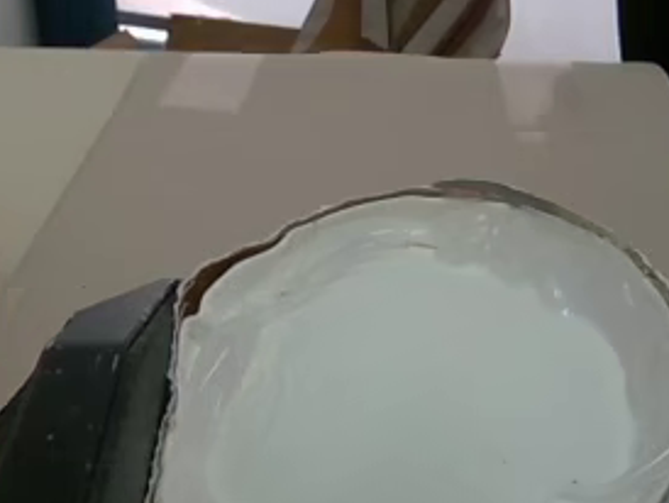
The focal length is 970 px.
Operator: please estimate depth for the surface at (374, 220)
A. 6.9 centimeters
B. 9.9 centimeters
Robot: B
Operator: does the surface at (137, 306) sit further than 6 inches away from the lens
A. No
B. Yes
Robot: A
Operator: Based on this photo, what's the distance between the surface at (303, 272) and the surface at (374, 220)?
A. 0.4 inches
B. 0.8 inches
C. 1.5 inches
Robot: A
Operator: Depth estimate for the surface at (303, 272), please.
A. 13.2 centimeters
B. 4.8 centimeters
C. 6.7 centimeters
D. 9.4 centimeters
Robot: D
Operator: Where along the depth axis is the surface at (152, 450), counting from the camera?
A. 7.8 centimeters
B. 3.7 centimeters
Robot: A
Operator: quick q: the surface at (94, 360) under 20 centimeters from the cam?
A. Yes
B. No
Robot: A
